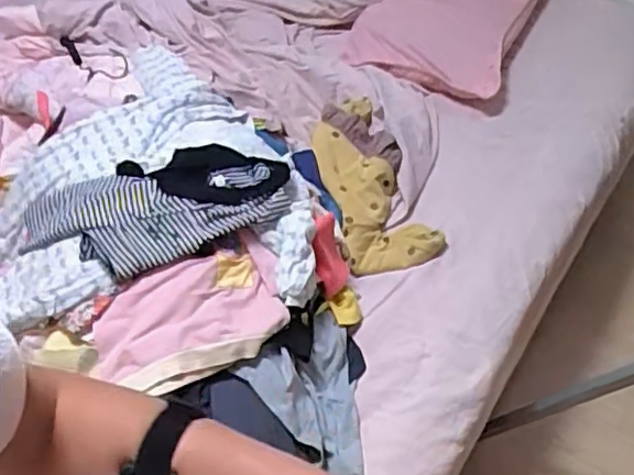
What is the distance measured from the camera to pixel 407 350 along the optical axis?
1.150 metres

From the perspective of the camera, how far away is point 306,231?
41.08 inches

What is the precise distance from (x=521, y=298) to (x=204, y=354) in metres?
0.611

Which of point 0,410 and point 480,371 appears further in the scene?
point 480,371

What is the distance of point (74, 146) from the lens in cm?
107.4

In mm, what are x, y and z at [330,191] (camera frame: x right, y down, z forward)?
(26, -88, 1284)

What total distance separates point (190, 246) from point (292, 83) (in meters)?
0.529

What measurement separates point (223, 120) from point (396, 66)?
54.4cm

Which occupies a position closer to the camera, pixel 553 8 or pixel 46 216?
pixel 46 216

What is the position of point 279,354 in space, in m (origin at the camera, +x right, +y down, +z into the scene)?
(-0.057, 0.177, 1.010)

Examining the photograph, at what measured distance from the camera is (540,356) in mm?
2151

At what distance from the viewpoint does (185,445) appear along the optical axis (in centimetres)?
38.4

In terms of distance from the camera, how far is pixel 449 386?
1131mm

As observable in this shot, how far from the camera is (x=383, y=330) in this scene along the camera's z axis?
3.822 ft

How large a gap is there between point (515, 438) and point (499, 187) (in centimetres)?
57.0

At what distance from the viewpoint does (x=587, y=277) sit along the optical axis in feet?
6.834

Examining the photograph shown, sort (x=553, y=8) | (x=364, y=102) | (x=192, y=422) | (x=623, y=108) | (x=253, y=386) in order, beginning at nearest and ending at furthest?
(x=192, y=422)
(x=253, y=386)
(x=364, y=102)
(x=623, y=108)
(x=553, y=8)

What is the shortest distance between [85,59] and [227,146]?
0.360 meters

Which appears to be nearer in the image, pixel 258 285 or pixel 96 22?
pixel 258 285

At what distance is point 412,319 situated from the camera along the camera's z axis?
119.2cm

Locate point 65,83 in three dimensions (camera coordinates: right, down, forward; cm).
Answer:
(-46.6, -28.6, 124.1)

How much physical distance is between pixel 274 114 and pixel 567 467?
0.983m

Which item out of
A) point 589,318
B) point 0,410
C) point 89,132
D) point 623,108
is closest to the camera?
point 0,410
